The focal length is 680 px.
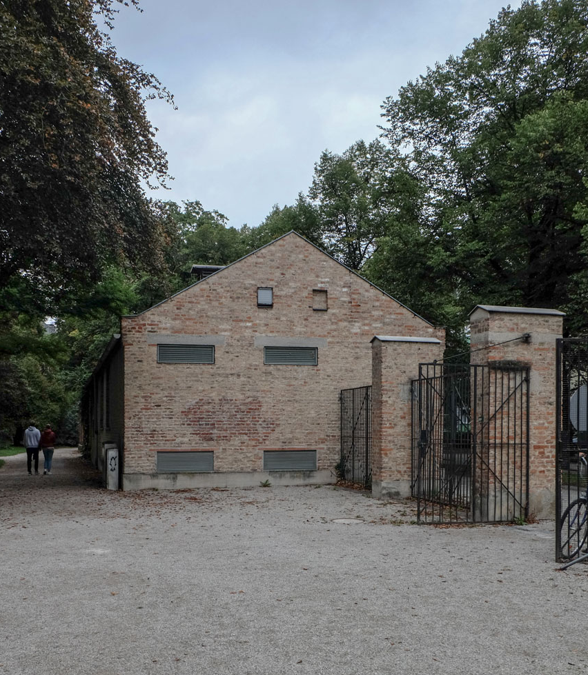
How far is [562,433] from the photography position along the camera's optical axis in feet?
30.9

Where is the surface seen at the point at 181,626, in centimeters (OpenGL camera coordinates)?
(-92, -235, -551)

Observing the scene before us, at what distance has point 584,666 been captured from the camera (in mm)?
4648

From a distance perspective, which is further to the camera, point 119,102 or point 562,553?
point 119,102

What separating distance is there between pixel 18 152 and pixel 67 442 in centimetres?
5200

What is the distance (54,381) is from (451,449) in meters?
42.6

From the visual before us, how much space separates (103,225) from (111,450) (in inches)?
247

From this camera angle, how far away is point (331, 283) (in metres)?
18.6

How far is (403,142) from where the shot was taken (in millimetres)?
30246

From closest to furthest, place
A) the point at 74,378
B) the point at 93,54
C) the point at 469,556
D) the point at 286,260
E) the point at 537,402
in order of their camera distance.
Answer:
the point at 469,556
the point at 537,402
the point at 93,54
the point at 286,260
the point at 74,378

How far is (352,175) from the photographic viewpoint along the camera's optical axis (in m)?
39.8

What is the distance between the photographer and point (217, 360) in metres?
17.7

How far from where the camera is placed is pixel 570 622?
567cm

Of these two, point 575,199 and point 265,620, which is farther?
point 575,199

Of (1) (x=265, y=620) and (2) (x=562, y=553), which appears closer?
(1) (x=265, y=620)

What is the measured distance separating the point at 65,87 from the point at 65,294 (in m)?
7.55

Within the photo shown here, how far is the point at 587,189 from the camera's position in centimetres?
2191

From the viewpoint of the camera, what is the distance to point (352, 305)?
1871 cm

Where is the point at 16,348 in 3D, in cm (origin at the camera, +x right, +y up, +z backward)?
(-946, -38, -2318)

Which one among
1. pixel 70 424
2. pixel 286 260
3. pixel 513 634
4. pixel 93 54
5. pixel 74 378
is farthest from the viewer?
pixel 70 424

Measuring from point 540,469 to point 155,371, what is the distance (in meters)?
9.72

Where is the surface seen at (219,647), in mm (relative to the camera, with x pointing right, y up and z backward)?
(-548, -2292, -4995)

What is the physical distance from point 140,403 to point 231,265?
14.1 ft
